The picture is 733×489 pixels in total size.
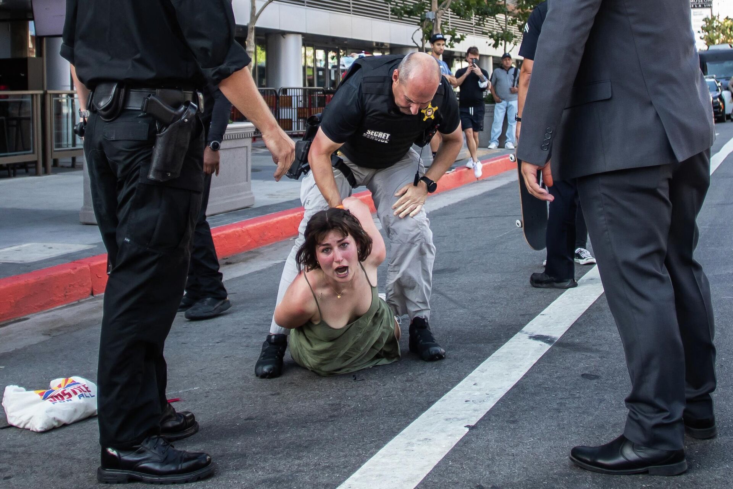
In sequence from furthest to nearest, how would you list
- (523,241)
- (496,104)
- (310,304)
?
(496,104)
(523,241)
(310,304)

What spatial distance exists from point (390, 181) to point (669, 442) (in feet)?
6.70

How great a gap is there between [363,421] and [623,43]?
171cm

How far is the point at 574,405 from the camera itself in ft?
11.5

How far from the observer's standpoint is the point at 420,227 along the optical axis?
4223 millimetres

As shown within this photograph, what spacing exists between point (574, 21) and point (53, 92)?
1067 centimetres

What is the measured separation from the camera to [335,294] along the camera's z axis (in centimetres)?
390

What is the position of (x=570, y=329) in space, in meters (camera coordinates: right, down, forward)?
(1.10, 0.46, 4.64)

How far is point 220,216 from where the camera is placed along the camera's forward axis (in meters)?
8.43

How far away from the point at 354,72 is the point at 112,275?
1.84 meters

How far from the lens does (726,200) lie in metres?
9.62

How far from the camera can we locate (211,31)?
8.90 ft

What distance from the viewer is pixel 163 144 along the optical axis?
277 cm

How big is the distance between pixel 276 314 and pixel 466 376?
911mm

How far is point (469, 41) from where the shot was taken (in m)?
38.2

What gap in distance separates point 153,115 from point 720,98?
28762mm

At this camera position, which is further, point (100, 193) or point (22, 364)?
point (22, 364)

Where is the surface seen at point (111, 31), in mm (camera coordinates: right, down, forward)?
(-833, -697, 2807)

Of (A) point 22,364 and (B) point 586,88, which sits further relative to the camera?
(A) point 22,364

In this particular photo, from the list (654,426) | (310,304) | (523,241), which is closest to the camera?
(654,426)

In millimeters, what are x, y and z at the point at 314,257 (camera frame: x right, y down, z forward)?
(-234, 59, 3824)

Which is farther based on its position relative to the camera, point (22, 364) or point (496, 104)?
point (496, 104)

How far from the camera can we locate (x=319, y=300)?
3863mm
